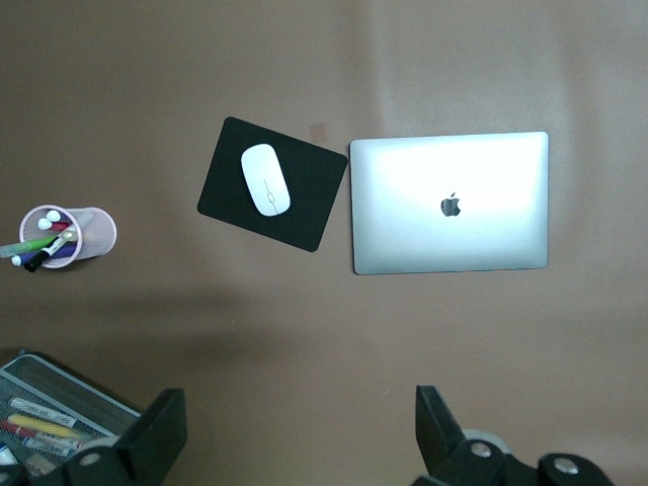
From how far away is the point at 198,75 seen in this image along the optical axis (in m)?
0.616

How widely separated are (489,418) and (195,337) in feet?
1.667

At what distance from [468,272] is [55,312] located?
69.6cm

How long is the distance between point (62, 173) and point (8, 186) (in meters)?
0.097

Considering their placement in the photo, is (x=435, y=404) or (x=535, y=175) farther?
(x=535, y=175)

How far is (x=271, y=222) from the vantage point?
63.3 cm

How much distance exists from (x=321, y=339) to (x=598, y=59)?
607 millimetres

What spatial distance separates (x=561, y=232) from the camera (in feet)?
2.009

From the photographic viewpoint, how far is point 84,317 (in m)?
0.665

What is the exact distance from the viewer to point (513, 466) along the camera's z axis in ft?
0.340

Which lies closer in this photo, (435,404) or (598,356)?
(435,404)

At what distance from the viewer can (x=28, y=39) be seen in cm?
62.3

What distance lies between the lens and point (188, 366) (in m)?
0.664

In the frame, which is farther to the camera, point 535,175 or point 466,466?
point 535,175

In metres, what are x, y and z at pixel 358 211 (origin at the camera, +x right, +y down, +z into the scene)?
(0.050, -0.057, 0.618)

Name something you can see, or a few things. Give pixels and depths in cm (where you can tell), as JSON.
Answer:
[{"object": "mesh tray", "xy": [61, 400]}, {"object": "silver-grey laptop", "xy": [451, 203], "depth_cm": 61.0}]

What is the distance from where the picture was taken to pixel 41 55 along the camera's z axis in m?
0.625

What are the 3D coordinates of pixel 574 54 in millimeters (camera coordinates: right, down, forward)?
(373, -291, 586)
